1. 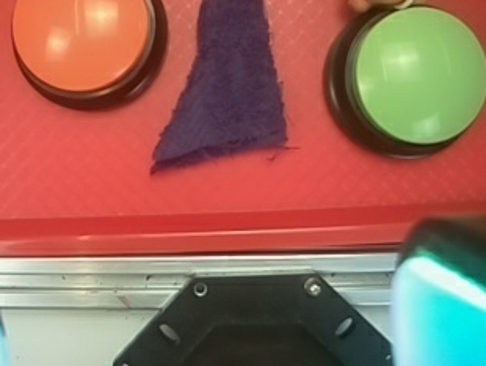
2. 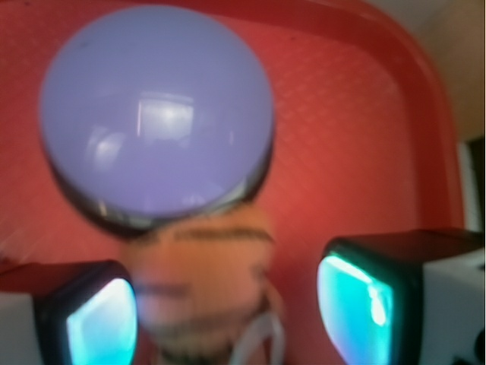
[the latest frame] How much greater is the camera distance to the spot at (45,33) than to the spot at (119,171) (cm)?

4.4cm

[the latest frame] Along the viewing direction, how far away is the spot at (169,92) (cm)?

7.1cm

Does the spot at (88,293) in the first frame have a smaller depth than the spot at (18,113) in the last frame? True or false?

false

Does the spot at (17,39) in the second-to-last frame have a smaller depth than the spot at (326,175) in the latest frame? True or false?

false

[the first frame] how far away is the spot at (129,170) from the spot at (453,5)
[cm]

21.4cm

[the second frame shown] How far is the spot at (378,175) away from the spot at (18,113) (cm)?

17.1cm

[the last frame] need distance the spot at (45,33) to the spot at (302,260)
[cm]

15.9cm

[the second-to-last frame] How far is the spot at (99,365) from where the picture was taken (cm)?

29.7cm

